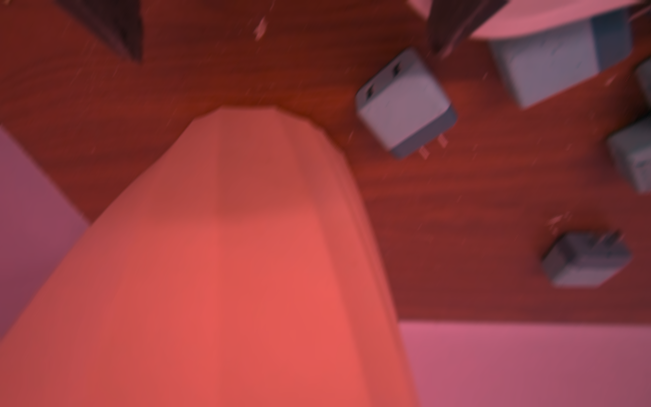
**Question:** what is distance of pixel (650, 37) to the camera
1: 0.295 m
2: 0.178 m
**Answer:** 2: 0.178 m

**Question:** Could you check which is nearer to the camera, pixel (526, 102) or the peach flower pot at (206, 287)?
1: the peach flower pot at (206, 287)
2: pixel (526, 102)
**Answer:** 1: the peach flower pot at (206, 287)

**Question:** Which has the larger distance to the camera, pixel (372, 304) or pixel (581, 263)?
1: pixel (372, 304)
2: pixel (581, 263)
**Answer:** 2: pixel (581, 263)

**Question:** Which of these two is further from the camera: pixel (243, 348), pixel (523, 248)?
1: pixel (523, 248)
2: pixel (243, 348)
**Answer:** 1: pixel (523, 248)

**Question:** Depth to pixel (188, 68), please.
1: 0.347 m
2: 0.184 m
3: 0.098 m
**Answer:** 2: 0.184 m

